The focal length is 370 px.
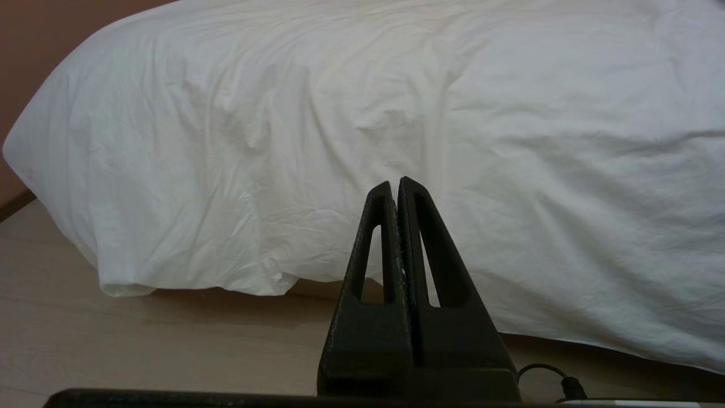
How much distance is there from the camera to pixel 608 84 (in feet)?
1.537

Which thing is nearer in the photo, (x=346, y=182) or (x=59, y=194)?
(x=346, y=182)

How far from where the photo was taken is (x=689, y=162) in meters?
0.440

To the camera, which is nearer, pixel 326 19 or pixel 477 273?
pixel 477 273

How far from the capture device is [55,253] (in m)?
1.092

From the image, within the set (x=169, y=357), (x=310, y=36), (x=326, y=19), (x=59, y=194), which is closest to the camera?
(x=310, y=36)

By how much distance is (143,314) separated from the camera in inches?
35.79

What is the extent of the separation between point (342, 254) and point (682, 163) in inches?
17.53

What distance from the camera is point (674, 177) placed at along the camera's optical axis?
0.447 m

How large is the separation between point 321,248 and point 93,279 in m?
0.833

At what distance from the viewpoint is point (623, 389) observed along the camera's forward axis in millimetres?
707

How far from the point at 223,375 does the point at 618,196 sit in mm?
787

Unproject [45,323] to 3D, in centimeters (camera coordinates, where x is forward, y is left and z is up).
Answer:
(90.6, 78.9, -28.6)

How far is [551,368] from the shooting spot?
0.737m

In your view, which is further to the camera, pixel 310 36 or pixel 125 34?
pixel 125 34

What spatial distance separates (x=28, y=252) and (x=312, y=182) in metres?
1.119

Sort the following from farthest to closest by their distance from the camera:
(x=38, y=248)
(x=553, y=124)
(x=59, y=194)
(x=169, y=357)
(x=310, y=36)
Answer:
(x=38, y=248), (x=169, y=357), (x=59, y=194), (x=310, y=36), (x=553, y=124)

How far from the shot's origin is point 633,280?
0.497 m

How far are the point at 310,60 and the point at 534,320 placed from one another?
1.674 ft

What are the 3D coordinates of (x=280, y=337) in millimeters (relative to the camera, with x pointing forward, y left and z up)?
(839, 191, -294)

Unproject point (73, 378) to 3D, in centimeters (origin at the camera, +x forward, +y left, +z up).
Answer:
(78.6, 62.4, -36.7)

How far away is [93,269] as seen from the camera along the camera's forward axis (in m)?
1.033

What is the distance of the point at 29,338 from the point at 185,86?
782 millimetres
